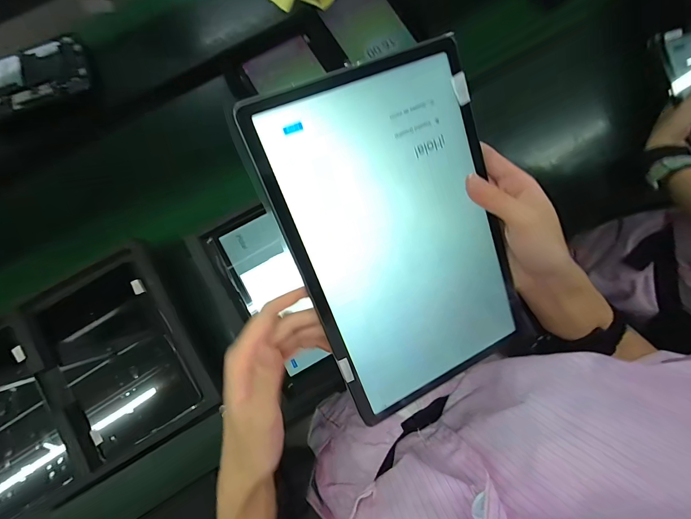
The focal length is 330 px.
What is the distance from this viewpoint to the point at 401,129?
0.24 metres

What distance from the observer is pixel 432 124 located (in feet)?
0.80

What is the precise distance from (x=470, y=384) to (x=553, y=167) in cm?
58.6

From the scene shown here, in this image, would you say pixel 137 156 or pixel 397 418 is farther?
pixel 137 156

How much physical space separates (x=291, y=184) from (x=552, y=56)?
3.507 feet

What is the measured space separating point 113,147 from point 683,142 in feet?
3.11

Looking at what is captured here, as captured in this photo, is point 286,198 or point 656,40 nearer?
point 286,198

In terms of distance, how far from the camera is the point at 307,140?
0.714 ft

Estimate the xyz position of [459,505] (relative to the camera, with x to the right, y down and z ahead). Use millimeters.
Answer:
(73, 158, 219)

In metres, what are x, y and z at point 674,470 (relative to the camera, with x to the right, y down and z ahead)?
(0.173, 0.111, 0.181)

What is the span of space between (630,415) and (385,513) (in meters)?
0.17

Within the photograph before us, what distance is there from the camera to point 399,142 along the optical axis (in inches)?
9.42

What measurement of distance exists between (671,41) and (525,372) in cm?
59.8

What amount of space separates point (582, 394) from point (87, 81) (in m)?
0.98

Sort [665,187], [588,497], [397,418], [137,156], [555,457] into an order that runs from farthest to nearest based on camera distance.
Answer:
1. [137,156]
2. [665,187]
3. [397,418]
4. [555,457]
5. [588,497]

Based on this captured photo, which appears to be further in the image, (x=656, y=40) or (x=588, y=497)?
(x=656, y=40)

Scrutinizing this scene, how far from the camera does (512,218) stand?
25.8cm

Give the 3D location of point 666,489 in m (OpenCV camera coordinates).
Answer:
(0.165, 0.118, 0.177)

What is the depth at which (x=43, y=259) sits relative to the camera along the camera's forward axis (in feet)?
1.80

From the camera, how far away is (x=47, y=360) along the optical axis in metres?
0.51

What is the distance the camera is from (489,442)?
244 mm

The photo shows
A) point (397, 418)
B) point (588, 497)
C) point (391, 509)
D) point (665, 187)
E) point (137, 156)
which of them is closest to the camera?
point (588, 497)

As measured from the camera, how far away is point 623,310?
594 mm
